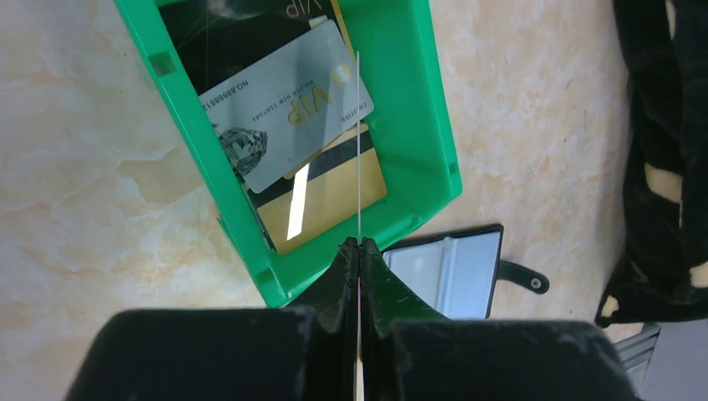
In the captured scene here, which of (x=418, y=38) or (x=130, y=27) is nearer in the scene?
(x=130, y=27)

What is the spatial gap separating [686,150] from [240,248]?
45.6cm

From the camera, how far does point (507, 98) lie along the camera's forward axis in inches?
12.54

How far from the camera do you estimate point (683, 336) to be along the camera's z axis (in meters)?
0.67

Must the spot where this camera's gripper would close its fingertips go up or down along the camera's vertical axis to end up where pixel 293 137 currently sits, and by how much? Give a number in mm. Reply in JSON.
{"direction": "up", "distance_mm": 52}

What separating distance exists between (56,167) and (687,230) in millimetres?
555

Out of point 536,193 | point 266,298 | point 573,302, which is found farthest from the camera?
point 573,302

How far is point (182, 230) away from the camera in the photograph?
206mm

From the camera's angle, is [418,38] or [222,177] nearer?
[222,177]

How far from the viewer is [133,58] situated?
6.87 inches

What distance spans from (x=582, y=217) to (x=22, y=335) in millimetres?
514

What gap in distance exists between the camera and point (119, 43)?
0.559ft

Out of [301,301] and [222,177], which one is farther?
[222,177]

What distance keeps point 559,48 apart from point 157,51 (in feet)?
1.16

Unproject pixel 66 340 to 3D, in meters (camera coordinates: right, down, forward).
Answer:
(-0.156, 0.074, 0.189)

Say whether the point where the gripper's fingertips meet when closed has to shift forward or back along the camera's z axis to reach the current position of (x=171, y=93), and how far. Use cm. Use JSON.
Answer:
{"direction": "back", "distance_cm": 3.0}

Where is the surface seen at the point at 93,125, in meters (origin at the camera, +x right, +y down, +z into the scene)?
(-0.129, -0.036, 0.173)

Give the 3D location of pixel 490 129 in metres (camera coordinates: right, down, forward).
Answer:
(0.115, -0.063, 0.316)

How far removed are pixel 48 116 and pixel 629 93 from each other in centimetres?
54.2

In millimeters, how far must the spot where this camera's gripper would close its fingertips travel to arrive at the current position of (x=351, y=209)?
94

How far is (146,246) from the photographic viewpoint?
19.8 centimetres

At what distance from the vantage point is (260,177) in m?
0.18

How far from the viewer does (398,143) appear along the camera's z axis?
0.21 meters

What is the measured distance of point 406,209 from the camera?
0.24m

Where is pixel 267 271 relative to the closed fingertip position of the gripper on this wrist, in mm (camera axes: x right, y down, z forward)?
(-39, 11, 4)

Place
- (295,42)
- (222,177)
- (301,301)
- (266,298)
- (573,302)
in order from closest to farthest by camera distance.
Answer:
1. (301,301)
2. (222,177)
3. (266,298)
4. (295,42)
5. (573,302)

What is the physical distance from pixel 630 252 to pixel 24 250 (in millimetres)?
657
